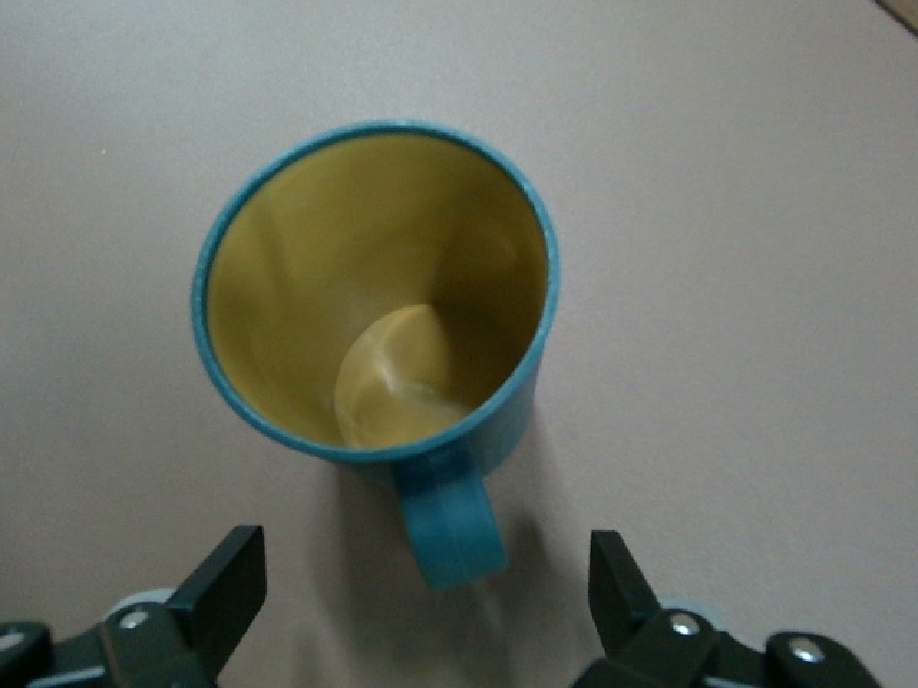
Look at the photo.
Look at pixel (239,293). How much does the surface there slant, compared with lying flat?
89°
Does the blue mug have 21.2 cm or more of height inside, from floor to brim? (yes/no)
no
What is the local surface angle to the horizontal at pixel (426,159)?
89°
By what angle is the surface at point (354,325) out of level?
88°
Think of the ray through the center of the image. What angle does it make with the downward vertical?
22°
